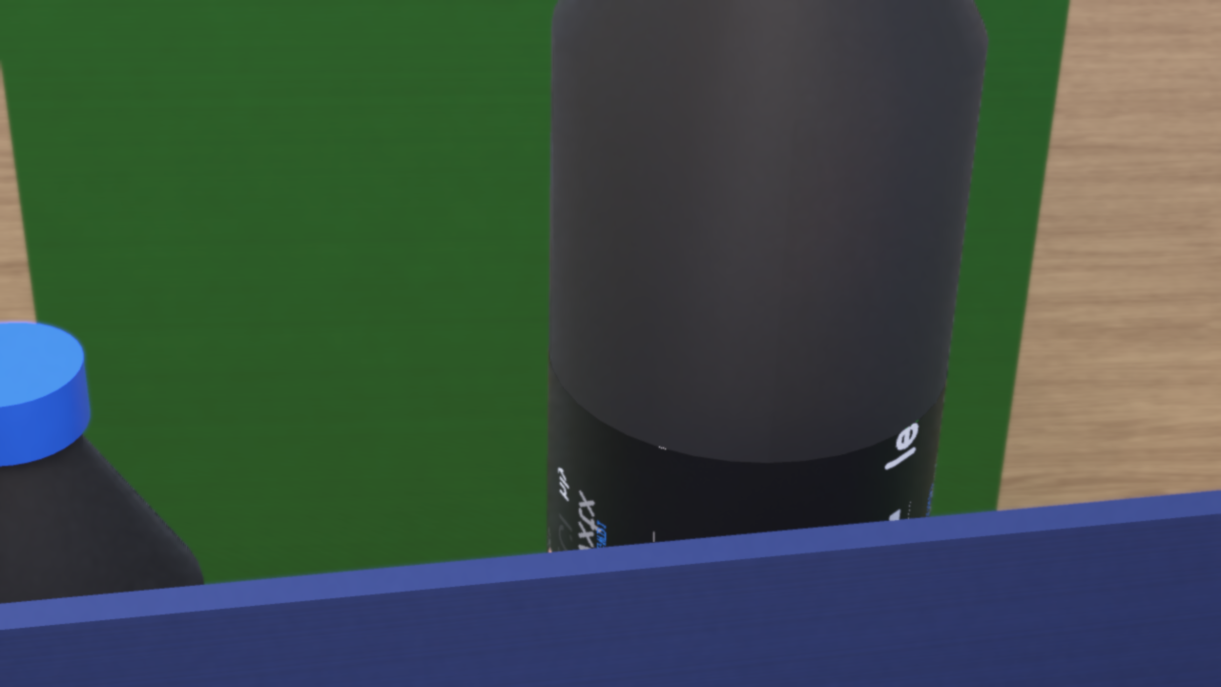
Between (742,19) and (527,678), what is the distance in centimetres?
12.7

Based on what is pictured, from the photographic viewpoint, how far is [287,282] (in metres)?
1.626

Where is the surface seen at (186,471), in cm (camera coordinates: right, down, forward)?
(-33.5, 10.1, 171.0)

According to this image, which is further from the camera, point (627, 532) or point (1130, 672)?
point (627, 532)

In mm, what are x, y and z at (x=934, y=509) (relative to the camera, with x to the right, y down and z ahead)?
(267, 136, 1784)

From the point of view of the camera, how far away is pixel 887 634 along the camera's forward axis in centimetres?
40.5

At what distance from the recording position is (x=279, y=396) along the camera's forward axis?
1.679 meters

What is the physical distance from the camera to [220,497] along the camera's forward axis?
1.725m

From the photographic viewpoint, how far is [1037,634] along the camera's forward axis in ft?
1.351

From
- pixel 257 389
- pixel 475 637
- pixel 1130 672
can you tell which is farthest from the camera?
pixel 257 389

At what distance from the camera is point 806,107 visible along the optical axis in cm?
40.0

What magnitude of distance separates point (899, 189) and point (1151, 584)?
89 mm

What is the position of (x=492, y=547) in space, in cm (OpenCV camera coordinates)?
(-9.6, 16.7, 177.1)

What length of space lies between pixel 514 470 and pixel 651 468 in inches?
50.75

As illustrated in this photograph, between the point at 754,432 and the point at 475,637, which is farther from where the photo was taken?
the point at 754,432

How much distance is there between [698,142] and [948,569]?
92 millimetres

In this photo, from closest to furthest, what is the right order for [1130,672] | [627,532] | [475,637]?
[475,637] < [1130,672] < [627,532]

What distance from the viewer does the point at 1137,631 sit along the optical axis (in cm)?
41.6

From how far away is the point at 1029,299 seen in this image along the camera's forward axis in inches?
92.15

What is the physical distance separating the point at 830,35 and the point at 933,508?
55.70 inches

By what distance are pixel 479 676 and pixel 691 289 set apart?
8.7cm

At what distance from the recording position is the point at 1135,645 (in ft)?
1.371
